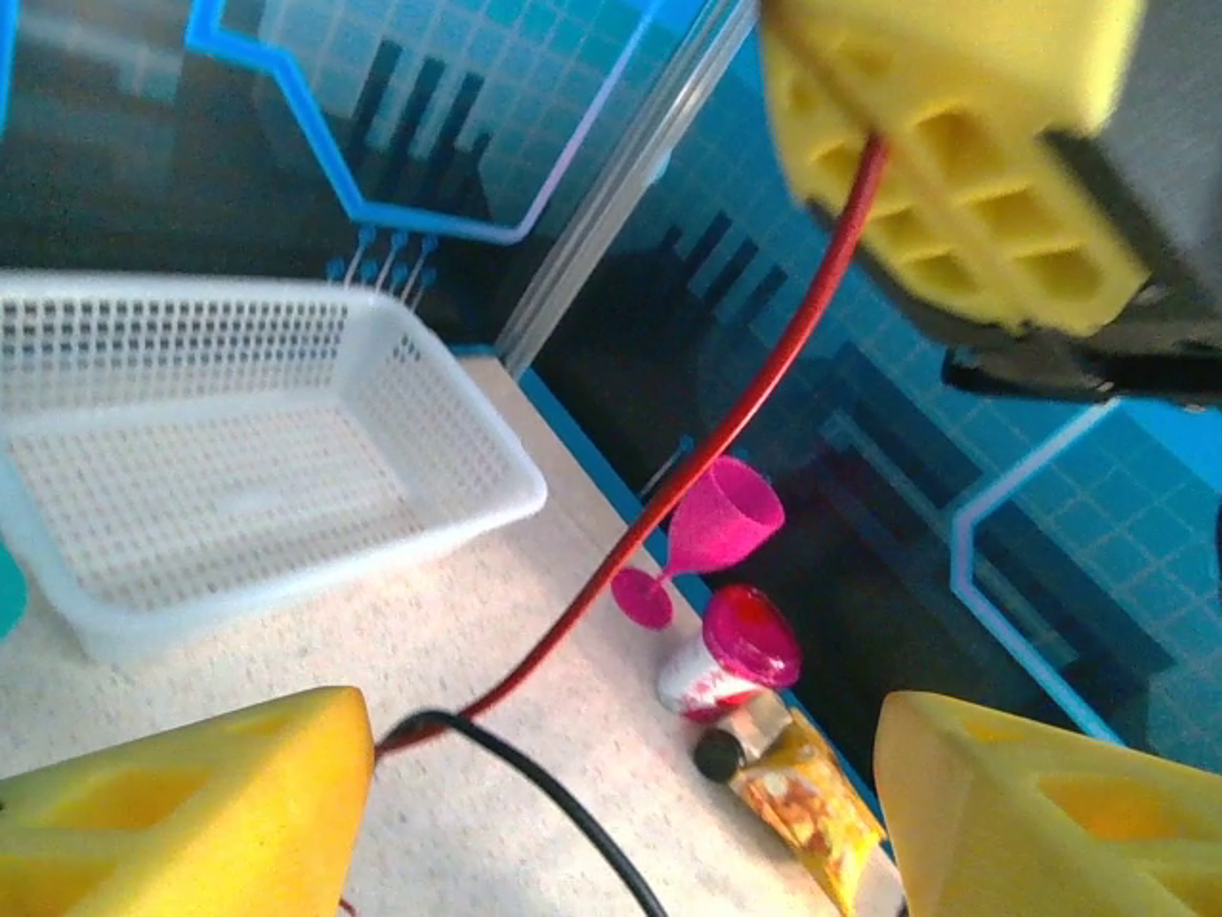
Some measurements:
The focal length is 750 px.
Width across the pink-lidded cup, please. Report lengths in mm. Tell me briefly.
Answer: Something like 74 mm.
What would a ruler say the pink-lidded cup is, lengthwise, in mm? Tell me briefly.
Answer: Approximately 118 mm.
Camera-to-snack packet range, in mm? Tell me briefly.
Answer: 605 mm.
